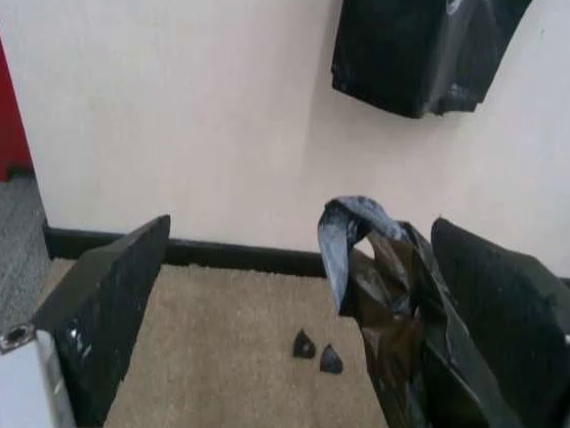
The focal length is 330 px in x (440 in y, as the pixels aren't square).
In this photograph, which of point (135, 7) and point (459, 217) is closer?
point (135, 7)

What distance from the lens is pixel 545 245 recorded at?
2.587 ft

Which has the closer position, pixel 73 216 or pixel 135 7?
pixel 135 7

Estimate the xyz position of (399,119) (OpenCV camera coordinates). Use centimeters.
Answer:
(19.5, -12.0, 57.5)

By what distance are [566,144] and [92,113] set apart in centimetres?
83.6

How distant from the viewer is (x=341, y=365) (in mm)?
633

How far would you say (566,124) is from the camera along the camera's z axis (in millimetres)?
616

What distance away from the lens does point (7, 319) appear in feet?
1.712

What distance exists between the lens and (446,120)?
586 mm

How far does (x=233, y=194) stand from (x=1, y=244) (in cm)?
44.6

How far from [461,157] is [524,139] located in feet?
0.369

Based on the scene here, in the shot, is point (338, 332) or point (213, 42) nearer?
point (213, 42)

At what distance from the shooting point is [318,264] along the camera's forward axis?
0.730 m

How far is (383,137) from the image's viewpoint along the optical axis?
58.9 centimetres

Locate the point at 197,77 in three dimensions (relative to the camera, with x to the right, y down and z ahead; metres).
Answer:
(-0.131, -0.153, 0.495)

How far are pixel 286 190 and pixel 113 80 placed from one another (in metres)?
0.315

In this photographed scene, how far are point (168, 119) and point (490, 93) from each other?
532mm

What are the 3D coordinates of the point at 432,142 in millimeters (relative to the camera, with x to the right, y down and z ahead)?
(264, -96, 604)

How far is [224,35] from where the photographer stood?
0.470 m

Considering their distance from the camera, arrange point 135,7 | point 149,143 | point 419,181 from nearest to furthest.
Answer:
point 135,7
point 149,143
point 419,181

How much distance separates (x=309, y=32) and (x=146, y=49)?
0.233 metres

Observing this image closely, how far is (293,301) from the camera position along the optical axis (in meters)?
0.695

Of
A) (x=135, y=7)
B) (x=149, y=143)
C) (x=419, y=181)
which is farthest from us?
(x=419, y=181)
